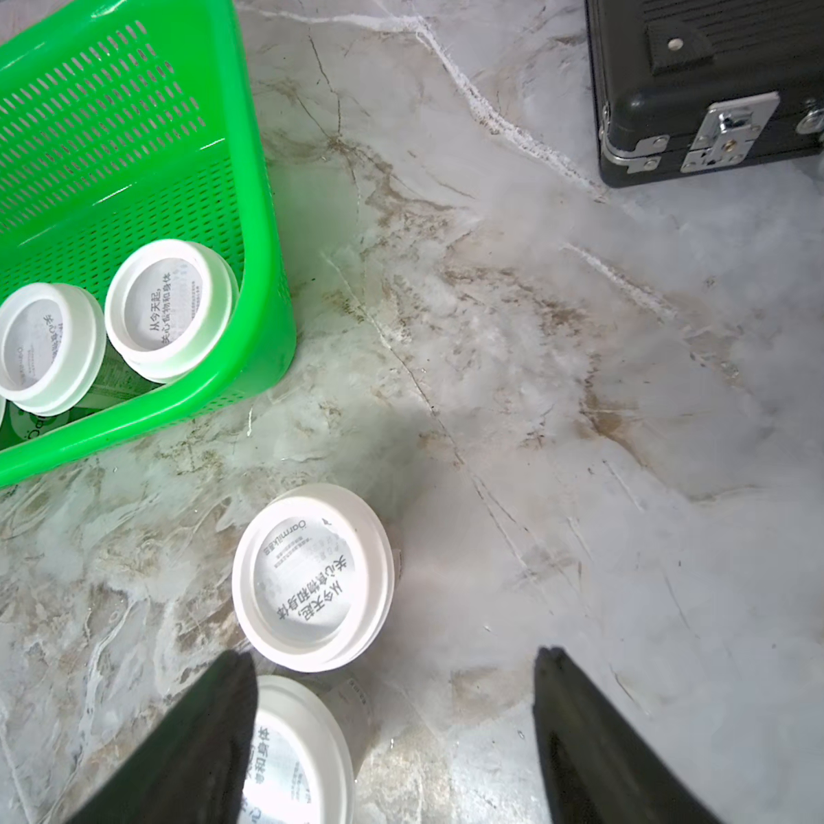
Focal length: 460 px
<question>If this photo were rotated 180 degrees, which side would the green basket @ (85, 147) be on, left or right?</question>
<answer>right</answer>
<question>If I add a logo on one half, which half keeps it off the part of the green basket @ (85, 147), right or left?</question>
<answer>right</answer>
